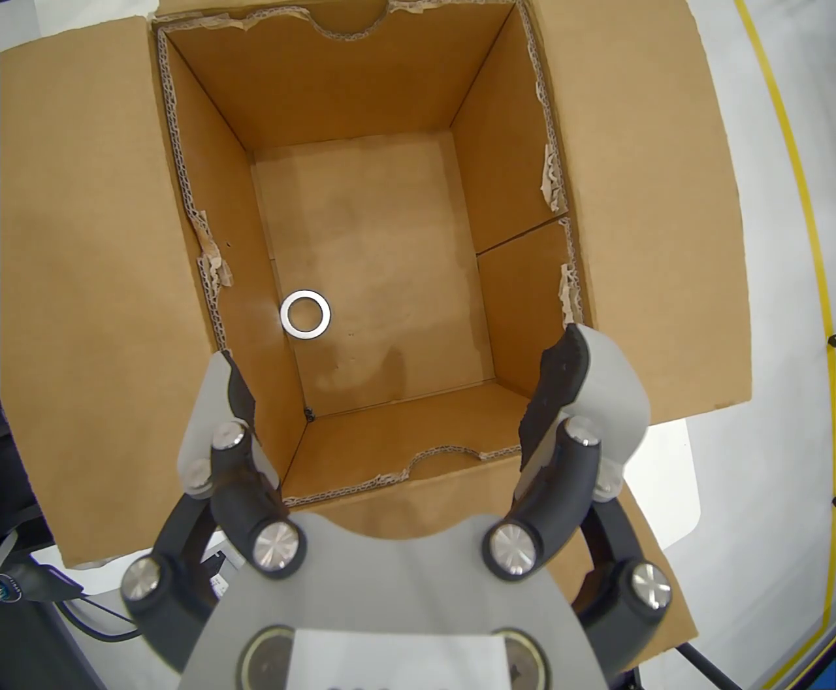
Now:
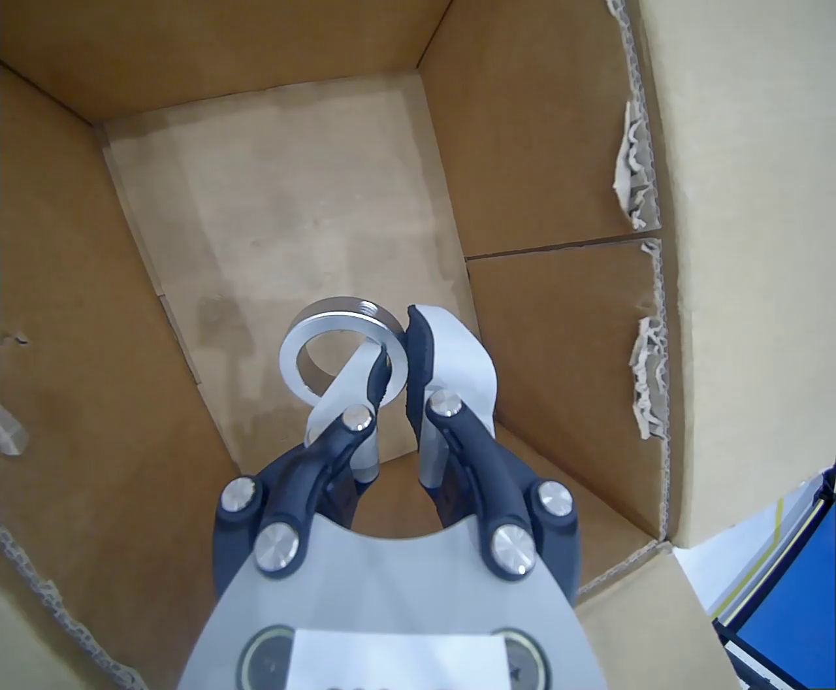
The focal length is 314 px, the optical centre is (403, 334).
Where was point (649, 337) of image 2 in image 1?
[568, 276]
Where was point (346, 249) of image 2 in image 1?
[392, 240]
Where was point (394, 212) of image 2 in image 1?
[427, 219]
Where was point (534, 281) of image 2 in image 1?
[514, 259]
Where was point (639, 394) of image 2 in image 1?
[565, 314]
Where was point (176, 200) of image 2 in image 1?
[290, 201]
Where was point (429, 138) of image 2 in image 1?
[455, 172]
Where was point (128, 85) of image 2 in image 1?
[276, 130]
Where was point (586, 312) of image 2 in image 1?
[540, 272]
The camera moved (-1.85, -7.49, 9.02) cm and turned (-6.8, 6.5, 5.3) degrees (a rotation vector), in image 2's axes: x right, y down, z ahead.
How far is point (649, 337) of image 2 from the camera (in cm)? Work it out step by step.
In image 1: (568, 276)
Lens distortion: too large to triangulate
Estimated depth ≈ 12.3 cm
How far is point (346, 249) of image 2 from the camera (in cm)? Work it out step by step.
In image 1: (392, 240)
Lens distortion: small
Corrected for the turn = (392, 240) rotated by (6.8, -6.5, -5.3) degrees = (344, 199)
Disparity in y = 199 - 249 = -50 px
Pixels from centre = 199 - 334 = -135 px
Depth = (focal length × move down - pixels from centre × move ahead) / disparity = (314 × (-7.49) - (-135) × 9.02) / (-50) = (-2351.86 - (-1217.7)) / (-50) = -1134.16 / (-50) = 22.7 cm
